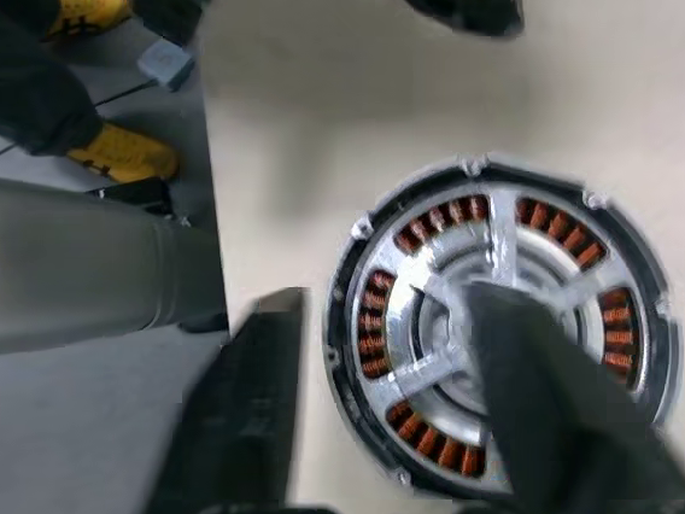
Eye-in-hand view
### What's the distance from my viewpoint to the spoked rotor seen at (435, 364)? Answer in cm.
11.2 cm

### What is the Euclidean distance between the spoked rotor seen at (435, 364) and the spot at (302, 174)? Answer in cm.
7.8 cm

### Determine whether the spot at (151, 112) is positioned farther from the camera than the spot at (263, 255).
Yes

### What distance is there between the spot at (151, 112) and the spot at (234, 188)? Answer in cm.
81.6 cm

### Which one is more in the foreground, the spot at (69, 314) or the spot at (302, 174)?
The spot at (302, 174)

